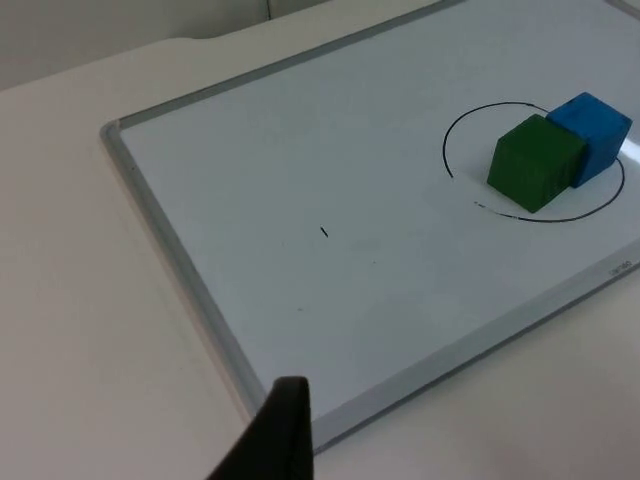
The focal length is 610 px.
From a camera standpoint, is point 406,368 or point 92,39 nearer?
point 406,368

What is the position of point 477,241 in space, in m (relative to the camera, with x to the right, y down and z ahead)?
(0.123, -0.008, 0.494)

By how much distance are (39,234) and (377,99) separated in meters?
0.337

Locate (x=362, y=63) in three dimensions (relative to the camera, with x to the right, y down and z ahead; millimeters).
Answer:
(40, -200, 656)

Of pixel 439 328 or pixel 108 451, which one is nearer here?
pixel 108 451

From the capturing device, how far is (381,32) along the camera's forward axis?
693 millimetres

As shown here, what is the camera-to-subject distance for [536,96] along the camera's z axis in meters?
0.608

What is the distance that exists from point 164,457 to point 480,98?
438 mm

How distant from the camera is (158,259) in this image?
498mm

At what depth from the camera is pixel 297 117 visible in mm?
603

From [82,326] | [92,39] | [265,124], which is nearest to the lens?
[82,326]

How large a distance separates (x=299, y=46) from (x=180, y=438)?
1.496 feet

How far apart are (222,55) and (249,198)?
0.747 feet

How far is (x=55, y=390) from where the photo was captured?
427 millimetres

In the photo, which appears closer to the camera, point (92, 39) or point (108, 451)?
point (108, 451)

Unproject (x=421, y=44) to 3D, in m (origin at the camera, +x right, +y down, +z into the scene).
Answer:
(0.106, -0.226, 0.673)

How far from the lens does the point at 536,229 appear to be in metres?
0.499

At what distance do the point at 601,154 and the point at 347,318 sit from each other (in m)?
0.253

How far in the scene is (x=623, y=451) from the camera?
0.384 meters

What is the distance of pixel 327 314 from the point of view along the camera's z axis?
0.455 metres

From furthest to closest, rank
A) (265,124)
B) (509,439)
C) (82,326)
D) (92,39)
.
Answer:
(92,39) > (265,124) > (82,326) > (509,439)

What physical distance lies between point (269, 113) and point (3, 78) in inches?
11.28

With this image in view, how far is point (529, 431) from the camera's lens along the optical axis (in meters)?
0.394
